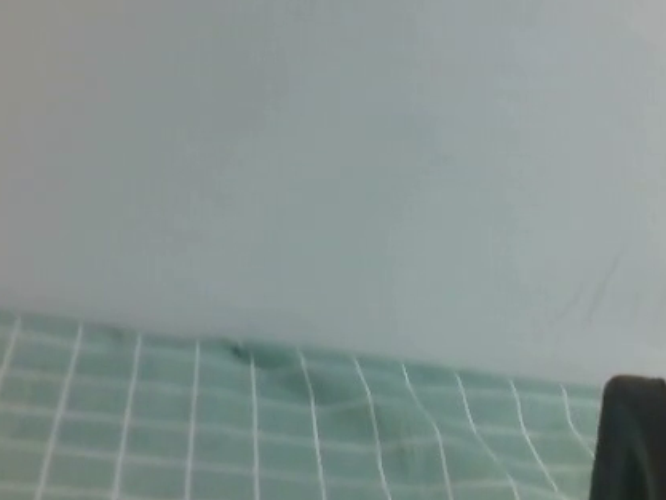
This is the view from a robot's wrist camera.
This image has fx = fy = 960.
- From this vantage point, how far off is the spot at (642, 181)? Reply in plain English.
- The camera's distance to the spot at (642, 181) comes out to 29.9 inches.
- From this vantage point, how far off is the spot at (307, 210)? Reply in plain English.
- The camera's distance to the spot at (307, 210) comes out to 29.6 inches.
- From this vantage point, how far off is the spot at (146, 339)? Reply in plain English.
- The camera's distance to the spot at (146, 339) comes out to 31.6 inches.
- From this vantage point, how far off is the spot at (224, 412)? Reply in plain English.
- The camera's distance to the spot at (224, 412) comes out to 29.3 inches.
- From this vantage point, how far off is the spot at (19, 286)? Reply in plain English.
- The camera's distance to the spot at (19, 286) comes out to 30.5 inches.
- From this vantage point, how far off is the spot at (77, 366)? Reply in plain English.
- The camera's distance to the spot at (77, 366) comes out to 29.8 inches.
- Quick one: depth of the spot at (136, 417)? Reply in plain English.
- The depth of the spot at (136, 417) is 28.3 inches.
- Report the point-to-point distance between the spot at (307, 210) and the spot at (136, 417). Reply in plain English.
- The Euclidean distance from the spot at (307, 210) to the spot at (136, 417) measures 8.0 inches.
